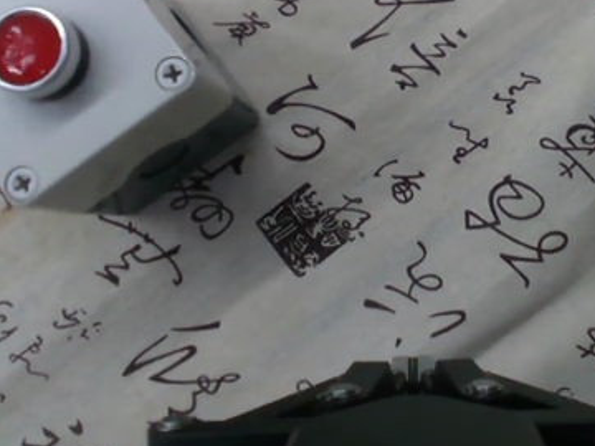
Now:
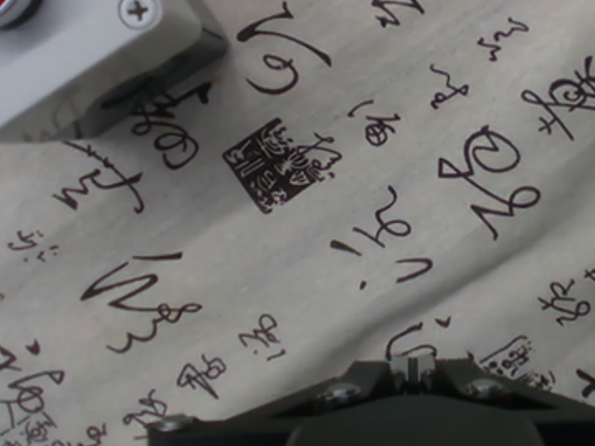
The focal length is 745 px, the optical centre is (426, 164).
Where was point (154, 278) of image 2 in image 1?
[193, 349]
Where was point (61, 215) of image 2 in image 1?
[104, 291]
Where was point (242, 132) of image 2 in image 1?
[274, 199]
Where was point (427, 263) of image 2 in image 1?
[460, 315]
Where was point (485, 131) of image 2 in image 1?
[507, 180]
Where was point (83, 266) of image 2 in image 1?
[124, 342]
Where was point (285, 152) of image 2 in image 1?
[315, 216]
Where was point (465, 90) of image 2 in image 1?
[485, 143]
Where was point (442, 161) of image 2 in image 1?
[468, 212]
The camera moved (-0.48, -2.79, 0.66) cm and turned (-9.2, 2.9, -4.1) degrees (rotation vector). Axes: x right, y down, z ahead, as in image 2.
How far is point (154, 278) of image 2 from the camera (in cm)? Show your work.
Match in image 1: (193, 349)
Lens distortion: small
Without the rotation = (193, 349) rotated by (9.2, -2.9, 4.1) degrees = (149, 210)
Parallax in y = 210 - 278 = -68 px
Pixels from centre = 210 - 164 = 46 px
Depth = (focal length * move down - pixels from centre * move ahead) / parallax = (745 * (-2.79) - 46 * 0.66) / (-68) = (-2078.55 - 30.36) / (-68) = -2108.91 / (-68) = 31.0 cm
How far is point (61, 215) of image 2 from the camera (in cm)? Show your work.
Match in image 1: (104, 291)
Lens distortion: small
Without the rotation = (104, 291) rotated by (9.2, -2.9, 4.1) degrees = (58, 147)
Parallax in y = 147 - 215 = -68 px
Pixels from centre = 147 - 164 = -17 px
Depth = (focal length * move down - pixels from centre * move ahead) / parallax = (745 * (-2.79) - (-17) * 0.66) / (-68) = (-2078.55 - (-11.22)) / (-68) = -2067.33 / (-68) = 30.4 cm
